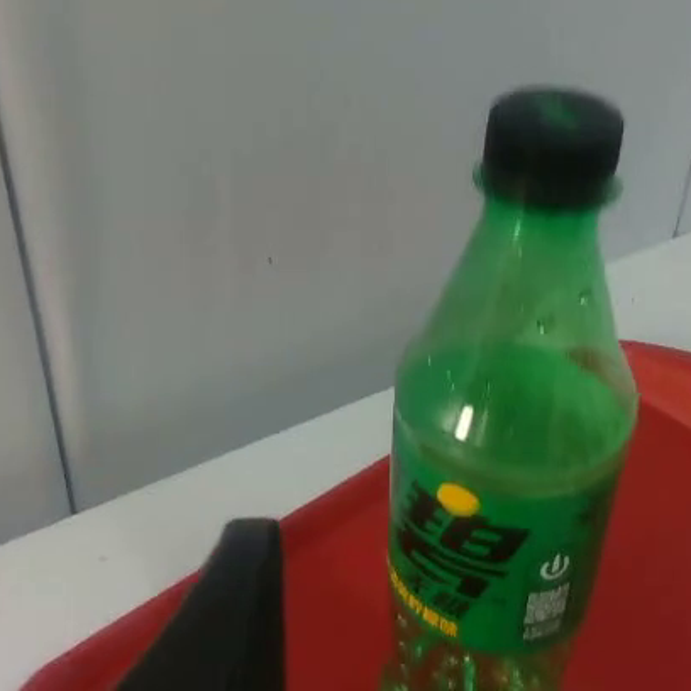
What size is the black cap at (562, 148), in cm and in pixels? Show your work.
Actual size ≈ 2.9 cm
Opposite edges: (485, 139), (619, 156)
Size in pixels = √((619 - 485)² + (156 - 139)²) = 135 px
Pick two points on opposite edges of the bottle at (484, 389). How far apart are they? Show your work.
Actual size ≈ 6.1 cm
Opposite edges: (396, 386), (635, 396)
Size in pixels = √((635 - 396)² + (396 - 386)²) = 239 px
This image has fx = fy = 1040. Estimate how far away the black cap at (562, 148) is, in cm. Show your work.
Depth = focal length · actual size / size in pixels = 1040 · 2.9 / 135 = 22.3 cm
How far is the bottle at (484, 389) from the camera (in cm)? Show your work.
Depth = focal length · actual size / size in pixels = 1040 · 6.1 / 239 = 26.5 cm
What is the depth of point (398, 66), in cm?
46.9
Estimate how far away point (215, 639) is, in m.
0.086
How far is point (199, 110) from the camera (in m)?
0.424
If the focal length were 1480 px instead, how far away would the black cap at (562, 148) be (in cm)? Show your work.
Depth = focal length · actual size / size in pixels = 1480 · 2.9 / 135 = 31.8 cm
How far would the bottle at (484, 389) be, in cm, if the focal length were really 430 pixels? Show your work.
Depth = focal length · actual size / size in pixels = 430 · 6.1 / 239 = 11.0 cm
